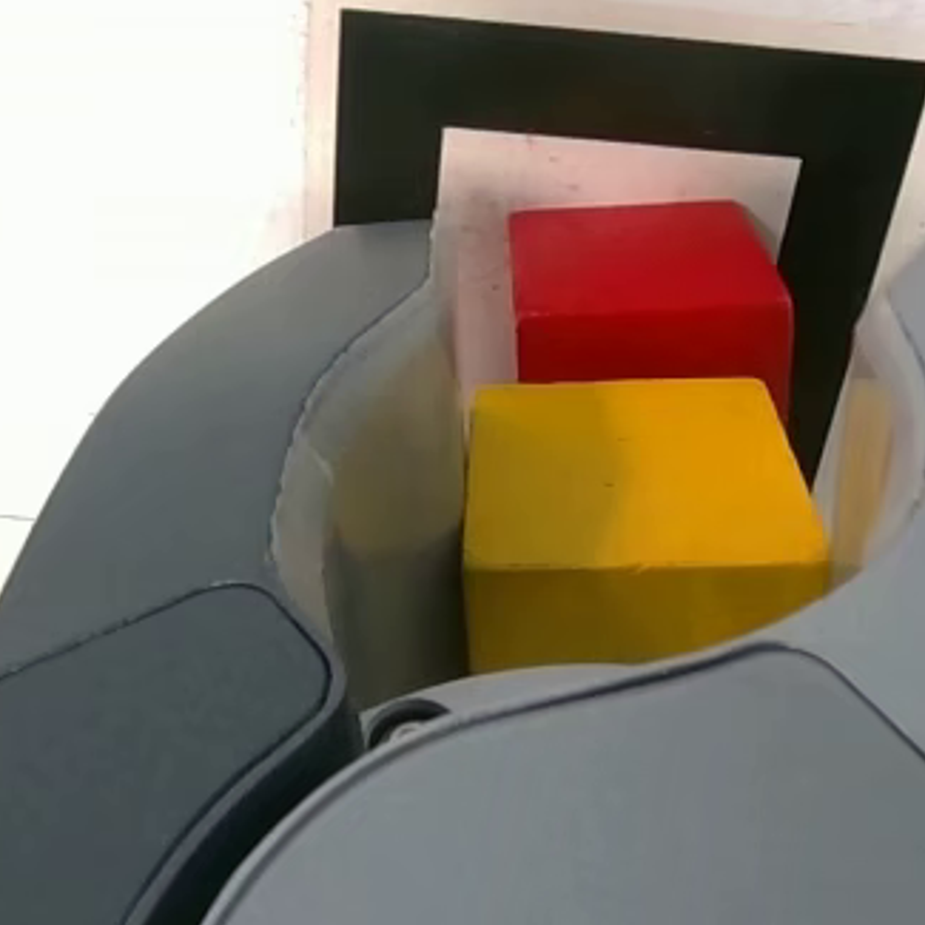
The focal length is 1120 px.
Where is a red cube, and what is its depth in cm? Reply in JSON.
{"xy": [633, 291], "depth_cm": 16.4}
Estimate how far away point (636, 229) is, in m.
0.183
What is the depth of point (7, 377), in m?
0.212
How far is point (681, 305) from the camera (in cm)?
15.9
